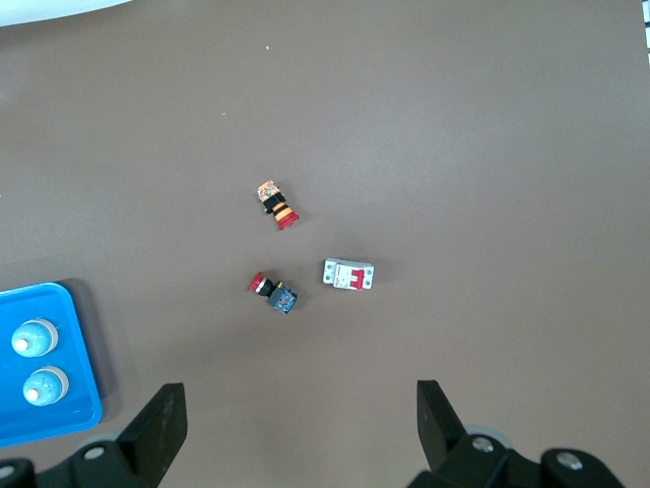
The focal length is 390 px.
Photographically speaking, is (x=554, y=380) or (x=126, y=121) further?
(x=554, y=380)

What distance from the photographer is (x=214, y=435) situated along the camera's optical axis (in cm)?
70.6

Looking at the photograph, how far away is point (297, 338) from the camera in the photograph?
0.684 meters

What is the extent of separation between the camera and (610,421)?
2.280 feet

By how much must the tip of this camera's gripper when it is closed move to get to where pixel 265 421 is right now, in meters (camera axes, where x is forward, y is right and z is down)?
(0.538, -0.100, 0.255)

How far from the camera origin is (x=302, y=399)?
69.7cm

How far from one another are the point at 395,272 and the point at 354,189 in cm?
15.7

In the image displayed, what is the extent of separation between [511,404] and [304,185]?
53.0cm

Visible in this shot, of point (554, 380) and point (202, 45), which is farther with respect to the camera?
point (554, 380)

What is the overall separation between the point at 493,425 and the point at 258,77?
724 mm

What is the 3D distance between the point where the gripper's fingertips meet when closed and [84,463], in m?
0.082

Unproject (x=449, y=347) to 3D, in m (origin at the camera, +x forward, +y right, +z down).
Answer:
(0.683, 0.213, 0.177)

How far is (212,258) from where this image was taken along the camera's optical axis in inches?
26.39

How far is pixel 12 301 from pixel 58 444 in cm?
27.6

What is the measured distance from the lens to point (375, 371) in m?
0.689

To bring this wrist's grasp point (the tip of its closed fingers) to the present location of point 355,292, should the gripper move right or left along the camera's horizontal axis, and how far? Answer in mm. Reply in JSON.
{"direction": "right", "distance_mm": 60}

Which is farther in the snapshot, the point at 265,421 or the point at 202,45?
the point at 265,421

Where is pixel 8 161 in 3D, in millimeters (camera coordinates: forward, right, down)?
(655, -536, -142)

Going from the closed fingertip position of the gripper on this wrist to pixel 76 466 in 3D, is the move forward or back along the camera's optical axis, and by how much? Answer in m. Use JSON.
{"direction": "back", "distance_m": 0.065}

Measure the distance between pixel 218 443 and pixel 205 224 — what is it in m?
0.398

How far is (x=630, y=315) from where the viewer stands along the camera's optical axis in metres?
0.673

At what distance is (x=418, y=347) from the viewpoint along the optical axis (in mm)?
684

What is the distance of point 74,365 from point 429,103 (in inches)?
29.93

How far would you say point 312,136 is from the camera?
646mm

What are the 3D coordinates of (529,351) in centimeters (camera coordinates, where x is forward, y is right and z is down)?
(68.2, 35.4, 18.5)
